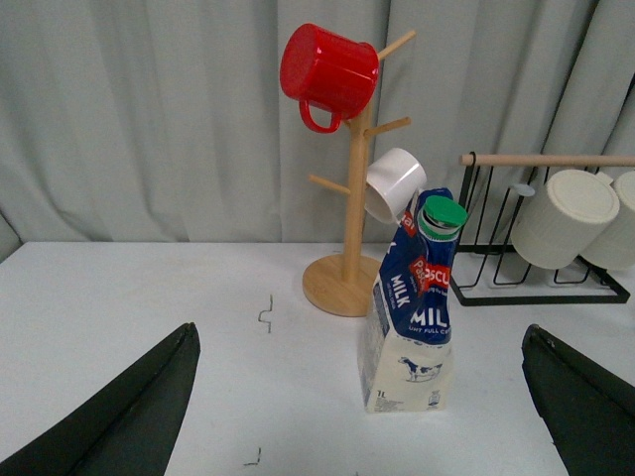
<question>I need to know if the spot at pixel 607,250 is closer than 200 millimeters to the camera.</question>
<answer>no</answer>
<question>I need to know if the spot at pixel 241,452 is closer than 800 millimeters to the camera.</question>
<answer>yes</answer>
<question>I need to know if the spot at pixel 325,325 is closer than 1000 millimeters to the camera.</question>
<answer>yes</answer>
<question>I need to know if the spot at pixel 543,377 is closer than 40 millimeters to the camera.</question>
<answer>no</answer>
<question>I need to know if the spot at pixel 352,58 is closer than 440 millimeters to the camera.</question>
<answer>yes</answer>
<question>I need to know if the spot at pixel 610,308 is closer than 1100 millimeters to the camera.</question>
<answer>yes</answer>
